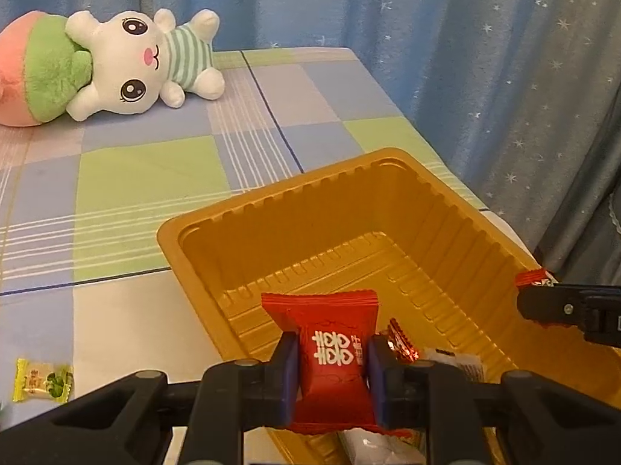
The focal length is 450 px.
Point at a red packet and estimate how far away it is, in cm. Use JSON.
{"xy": [333, 324], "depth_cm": 14.9}
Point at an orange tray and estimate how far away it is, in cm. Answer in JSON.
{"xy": [376, 221], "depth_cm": 38.7}
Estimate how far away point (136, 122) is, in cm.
46.9
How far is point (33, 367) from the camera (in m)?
0.246
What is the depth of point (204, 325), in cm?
23.3
